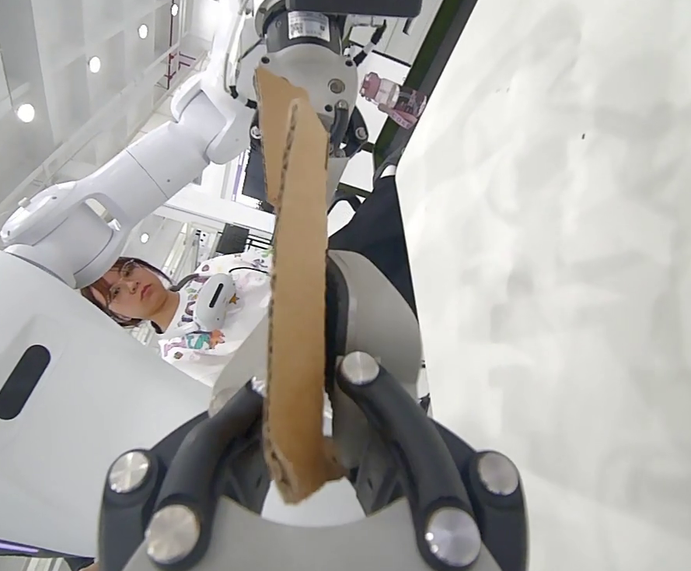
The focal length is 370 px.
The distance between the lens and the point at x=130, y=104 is 220.3 in.
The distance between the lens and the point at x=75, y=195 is 18.4 in.
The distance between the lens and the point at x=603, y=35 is 11.0 in.
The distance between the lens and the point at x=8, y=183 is 167.4 in.
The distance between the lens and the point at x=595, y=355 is 9.5 in.
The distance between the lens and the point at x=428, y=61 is 42.3 in.
